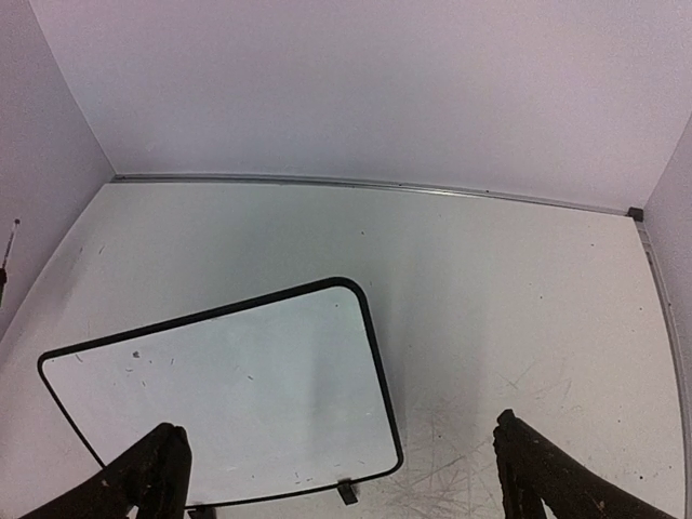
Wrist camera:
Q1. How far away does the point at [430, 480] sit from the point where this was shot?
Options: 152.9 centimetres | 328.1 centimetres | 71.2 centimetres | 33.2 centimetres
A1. 33.2 centimetres

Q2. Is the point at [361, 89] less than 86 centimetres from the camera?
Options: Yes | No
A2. Yes

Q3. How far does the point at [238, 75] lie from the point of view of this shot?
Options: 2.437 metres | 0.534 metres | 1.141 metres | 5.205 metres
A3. 0.534 metres

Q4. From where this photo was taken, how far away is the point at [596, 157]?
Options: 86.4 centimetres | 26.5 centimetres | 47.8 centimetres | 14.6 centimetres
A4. 47.8 centimetres

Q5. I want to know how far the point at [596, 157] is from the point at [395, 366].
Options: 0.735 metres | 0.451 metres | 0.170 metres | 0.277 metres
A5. 0.451 metres

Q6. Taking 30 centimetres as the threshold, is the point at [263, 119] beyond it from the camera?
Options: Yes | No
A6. Yes

